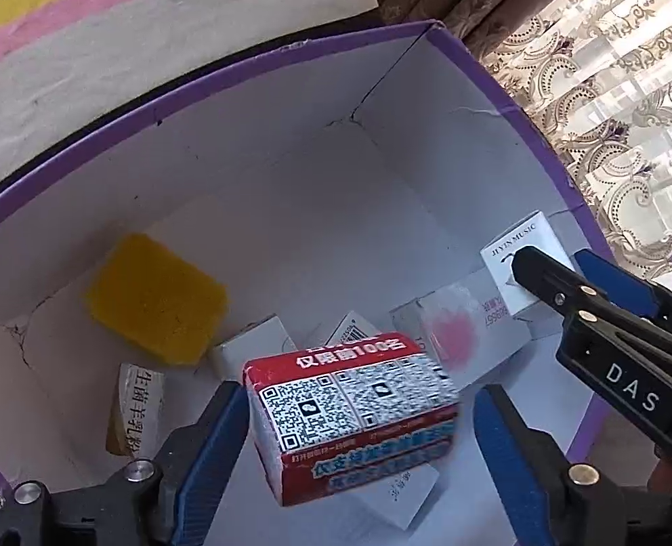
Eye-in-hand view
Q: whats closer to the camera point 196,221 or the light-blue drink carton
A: There isn't a light-blue drink carton in this view.
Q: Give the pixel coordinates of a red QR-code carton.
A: 353,416
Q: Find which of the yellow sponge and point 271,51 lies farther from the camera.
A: I think the yellow sponge.
